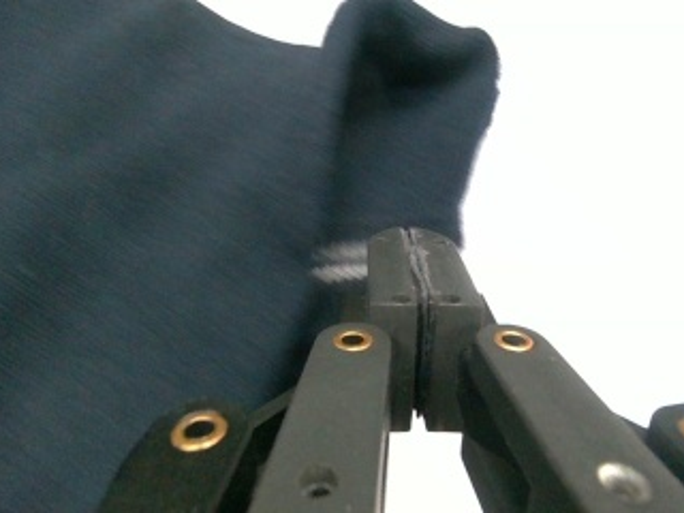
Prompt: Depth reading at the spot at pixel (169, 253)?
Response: Roughly 5.4 inches.

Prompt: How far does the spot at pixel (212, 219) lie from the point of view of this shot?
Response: Roughly 5.8 inches.

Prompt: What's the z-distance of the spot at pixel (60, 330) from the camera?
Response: Roughly 4.7 inches.

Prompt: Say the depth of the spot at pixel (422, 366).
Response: Roughly 3.4 inches.

